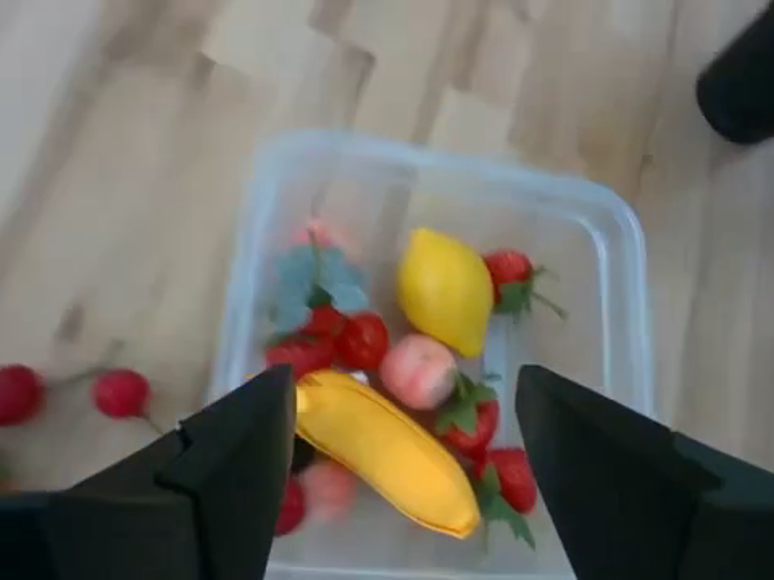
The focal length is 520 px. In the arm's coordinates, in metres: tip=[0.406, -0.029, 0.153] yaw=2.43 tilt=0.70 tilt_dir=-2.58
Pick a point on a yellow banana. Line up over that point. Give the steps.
Yellow banana: pixel (381, 451)
Where the gripper would land: (322, 426)
Error right in the image ≈ 0.025 m
Error up in the image ≈ -0.009 m
Image right, in the arm's axes = (cos(yaw), sin(yaw)) = (cos(2.43), sin(2.43)) = (-0.757, 0.653)
Image up, in the arm's axes = (-sin(yaw), cos(yaw)) = (-0.653, -0.757)
Move = error right × image right + error up × image up = 0.025 × (-0.757, 0.653) + (-0.009) × (-0.653, -0.757) = (-0.013, 0.023) m
Goal = tip + move = (0.406, -0.029) + (-0.013, 0.023) = (0.393, -0.006) m
Length of the move = √((-0.013)² + 0.023²) = 0.026 m
Lined up before the move (within 0.02 m)? 0.026 ≥ 0.02, so no
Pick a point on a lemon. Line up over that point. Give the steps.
Lemon: pixel (445, 290)
Where the gripper would land: (322, 426)
Error right in the image ≈ 0.053 m
Error up in the image ≈ 0.060 m
Image right, in the arm's axes = (cos(yaw), sin(yaw)) = (cos(2.43), sin(2.43)) = (-0.757, 0.653)
Image up, in the arm's axes = (-sin(yaw), cos(yaw)) = (-0.653, -0.757)
Move = error right × image right + error up × image up = 0.053 × (-0.757, 0.653) + 0.060 × (-0.653, -0.757) = (-0.079, -0.011) m
Goal = tip + move = (0.406, -0.029) + (-0.079, -0.011) = (0.327, -0.040) m
Length of the move = √((-0.079)² + (-0.011)²) = 0.080 m
Lined up before the move (within 0.02 m)? 0.080 ≥ 0.02, so no
